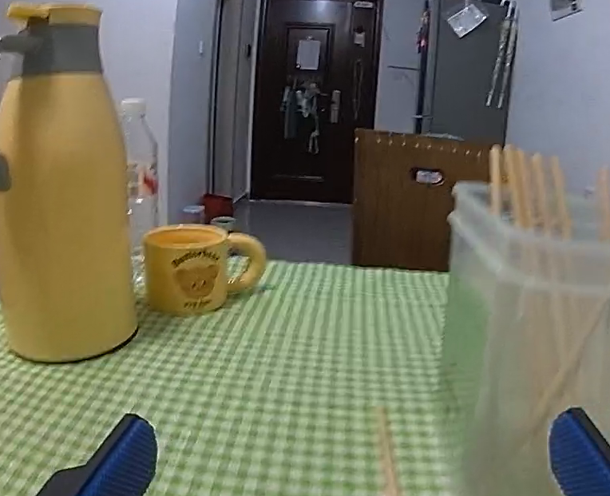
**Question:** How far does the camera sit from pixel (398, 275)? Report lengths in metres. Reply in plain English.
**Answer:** Pixel (398, 275) lies at roughly 0.674 m from the camera.

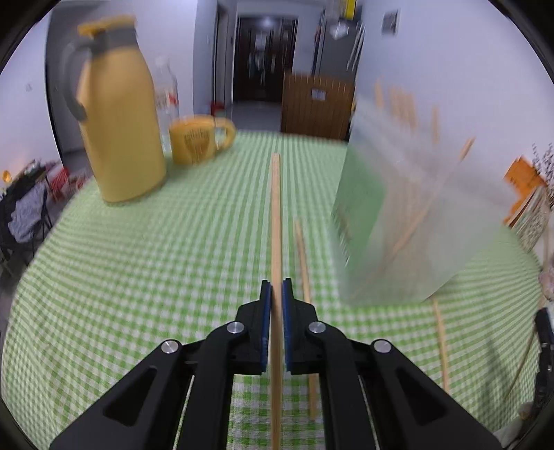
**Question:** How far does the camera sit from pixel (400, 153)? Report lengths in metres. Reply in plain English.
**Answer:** Pixel (400, 153) lies at roughly 0.117 m from the camera.

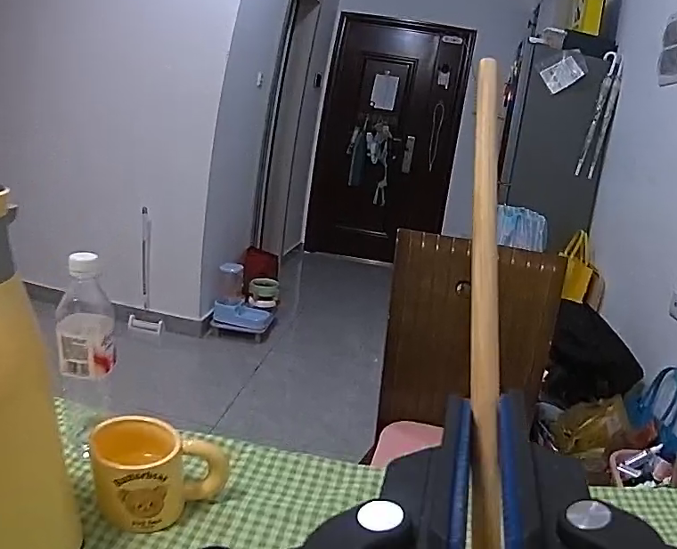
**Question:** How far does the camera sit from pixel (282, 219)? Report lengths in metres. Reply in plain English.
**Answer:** Pixel (282, 219) lies at roughly 4.071 m from the camera.

